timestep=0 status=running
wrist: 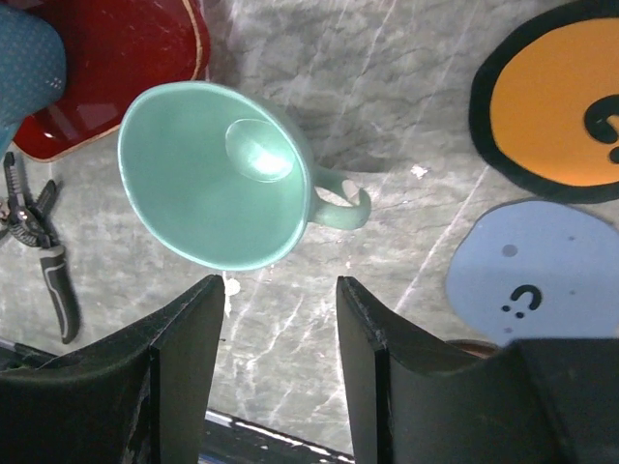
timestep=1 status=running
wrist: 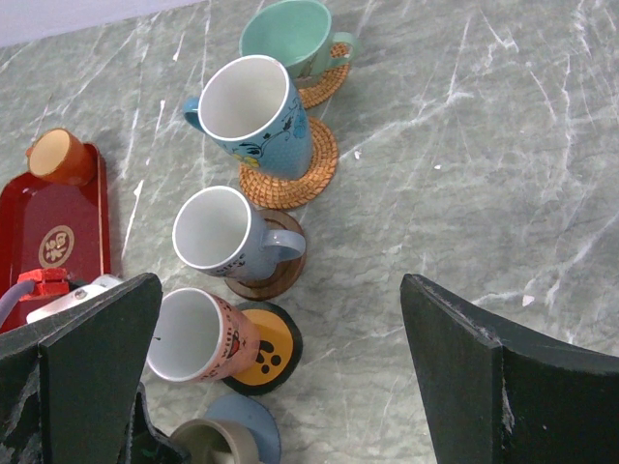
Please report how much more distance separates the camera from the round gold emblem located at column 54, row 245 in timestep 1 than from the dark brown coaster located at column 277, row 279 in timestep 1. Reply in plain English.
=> by 116 mm
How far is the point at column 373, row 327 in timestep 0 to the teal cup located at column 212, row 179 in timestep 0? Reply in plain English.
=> Just about 159 mm.
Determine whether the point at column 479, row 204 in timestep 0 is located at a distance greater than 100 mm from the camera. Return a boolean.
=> true
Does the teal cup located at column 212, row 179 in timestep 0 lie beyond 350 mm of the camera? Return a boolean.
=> false
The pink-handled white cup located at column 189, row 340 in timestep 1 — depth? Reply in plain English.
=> Depth: 334 mm.
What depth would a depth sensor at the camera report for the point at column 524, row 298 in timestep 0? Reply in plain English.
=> The point at column 524, row 298 in timestep 0 sits about 218 mm away.
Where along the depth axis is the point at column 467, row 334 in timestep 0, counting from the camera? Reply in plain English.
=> About 240 mm from the camera.
